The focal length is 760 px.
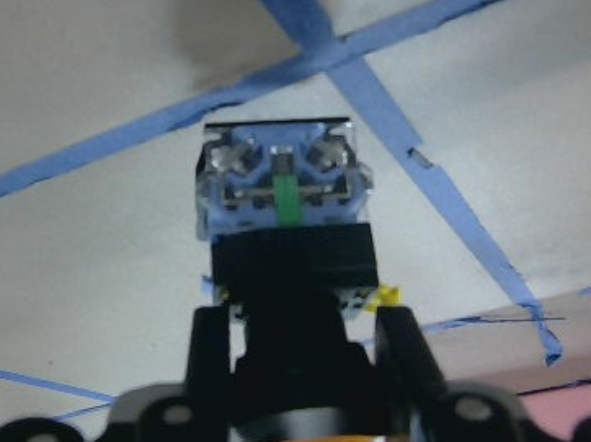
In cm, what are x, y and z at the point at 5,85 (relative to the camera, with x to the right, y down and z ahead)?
(-6.6, -3.1, 16.9)

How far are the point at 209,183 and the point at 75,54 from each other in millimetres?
42

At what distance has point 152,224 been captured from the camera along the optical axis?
245mm

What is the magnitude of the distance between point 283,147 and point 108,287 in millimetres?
153

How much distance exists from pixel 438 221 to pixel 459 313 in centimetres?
12.0

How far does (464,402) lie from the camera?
11.4 cm

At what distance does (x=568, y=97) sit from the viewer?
0.674ft

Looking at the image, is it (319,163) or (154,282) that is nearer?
(319,163)

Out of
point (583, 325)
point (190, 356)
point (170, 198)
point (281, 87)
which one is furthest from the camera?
point (583, 325)

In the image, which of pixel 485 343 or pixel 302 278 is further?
pixel 485 343

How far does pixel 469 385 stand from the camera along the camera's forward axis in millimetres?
121

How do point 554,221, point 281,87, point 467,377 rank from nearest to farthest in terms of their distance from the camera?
point 281,87 < point 554,221 < point 467,377

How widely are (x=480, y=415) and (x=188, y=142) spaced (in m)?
0.116

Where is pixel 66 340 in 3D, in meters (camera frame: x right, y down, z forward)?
(-0.104, 0.054, 0.346)

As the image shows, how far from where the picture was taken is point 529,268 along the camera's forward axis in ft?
1.080

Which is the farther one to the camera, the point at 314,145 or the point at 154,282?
the point at 154,282

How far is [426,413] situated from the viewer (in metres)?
0.116

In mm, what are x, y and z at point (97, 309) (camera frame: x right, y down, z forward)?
(-81, 36, 313)

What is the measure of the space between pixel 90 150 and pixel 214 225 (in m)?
0.060

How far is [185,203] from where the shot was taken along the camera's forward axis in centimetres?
23.4

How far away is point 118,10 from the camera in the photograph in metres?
0.152

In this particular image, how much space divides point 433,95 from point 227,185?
0.221ft

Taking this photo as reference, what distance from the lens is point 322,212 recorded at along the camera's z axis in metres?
0.157
